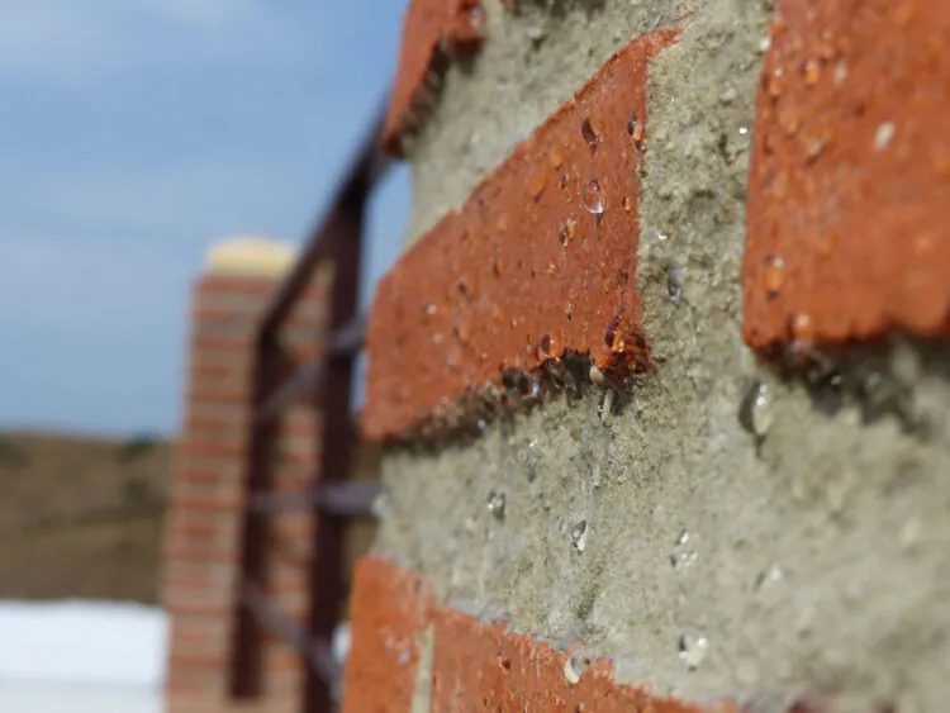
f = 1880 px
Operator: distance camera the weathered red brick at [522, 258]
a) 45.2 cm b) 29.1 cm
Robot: a
